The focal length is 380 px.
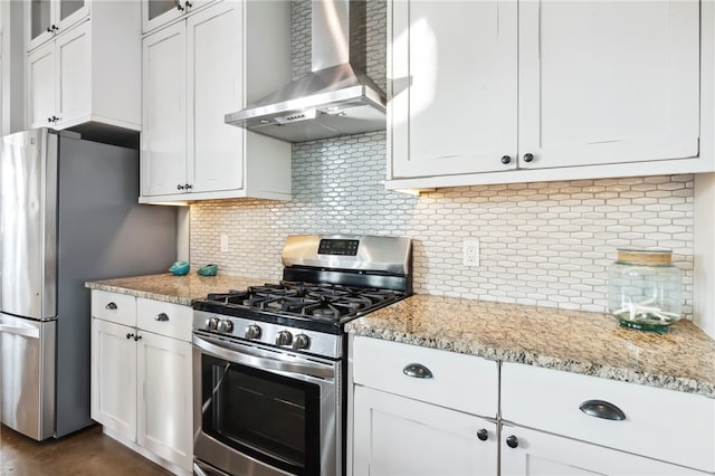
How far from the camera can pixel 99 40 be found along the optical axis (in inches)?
92.7

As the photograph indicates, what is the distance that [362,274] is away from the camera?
199 cm

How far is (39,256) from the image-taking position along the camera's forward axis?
2205 millimetres

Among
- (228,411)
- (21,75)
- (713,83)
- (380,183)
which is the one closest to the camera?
(713,83)

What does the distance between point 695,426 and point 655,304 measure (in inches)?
19.1

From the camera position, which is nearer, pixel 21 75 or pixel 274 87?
pixel 274 87

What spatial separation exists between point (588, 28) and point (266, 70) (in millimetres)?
1617

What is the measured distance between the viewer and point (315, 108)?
1.67m

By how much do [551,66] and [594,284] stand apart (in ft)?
2.79

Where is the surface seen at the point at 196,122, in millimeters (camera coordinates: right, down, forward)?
(-970, -695, 2275)

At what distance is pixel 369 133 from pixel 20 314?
7.74 ft

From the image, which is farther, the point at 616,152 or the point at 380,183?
the point at 380,183

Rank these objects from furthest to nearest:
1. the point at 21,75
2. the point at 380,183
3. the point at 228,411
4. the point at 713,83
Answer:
the point at 21,75
the point at 380,183
the point at 228,411
the point at 713,83

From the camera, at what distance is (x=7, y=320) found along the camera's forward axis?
238 centimetres

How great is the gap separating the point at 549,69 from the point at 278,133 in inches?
55.0

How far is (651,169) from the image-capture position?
3.80 feet

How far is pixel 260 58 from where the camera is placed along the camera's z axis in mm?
2154

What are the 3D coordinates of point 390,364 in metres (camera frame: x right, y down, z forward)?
(0.11, 0.42, 1.24)

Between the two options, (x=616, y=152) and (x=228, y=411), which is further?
(x=228, y=411)

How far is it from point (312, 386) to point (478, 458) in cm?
60

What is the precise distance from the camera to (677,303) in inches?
48.9

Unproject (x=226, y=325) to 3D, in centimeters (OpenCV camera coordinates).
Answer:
(-56, 37, 161)

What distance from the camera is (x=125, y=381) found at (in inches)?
83.7
